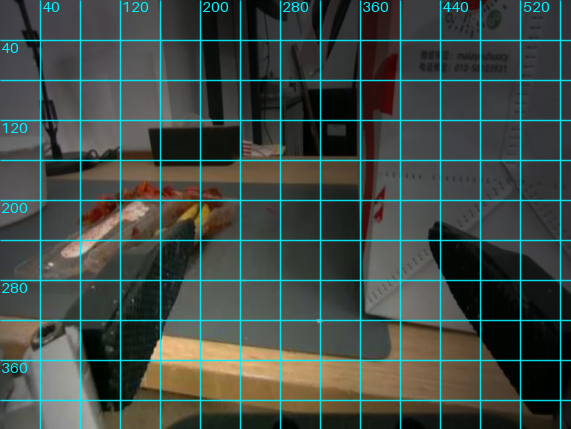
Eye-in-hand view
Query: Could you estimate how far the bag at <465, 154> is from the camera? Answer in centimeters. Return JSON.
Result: {"answer_cm": 19.9}
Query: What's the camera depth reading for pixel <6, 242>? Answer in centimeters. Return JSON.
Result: {"answer_cm": 40.8}
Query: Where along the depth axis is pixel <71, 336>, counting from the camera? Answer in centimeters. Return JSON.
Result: {"answer_cm": 6.8}
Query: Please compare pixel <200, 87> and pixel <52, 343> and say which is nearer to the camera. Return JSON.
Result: {"answer": "pixel <52, 343>"}
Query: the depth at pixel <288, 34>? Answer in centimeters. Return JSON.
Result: {"answer_cm": 255.3}
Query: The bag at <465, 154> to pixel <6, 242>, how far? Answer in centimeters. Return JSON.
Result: {"answer_cm": 56.9}
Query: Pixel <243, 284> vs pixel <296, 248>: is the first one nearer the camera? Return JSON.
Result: {"answer": true}
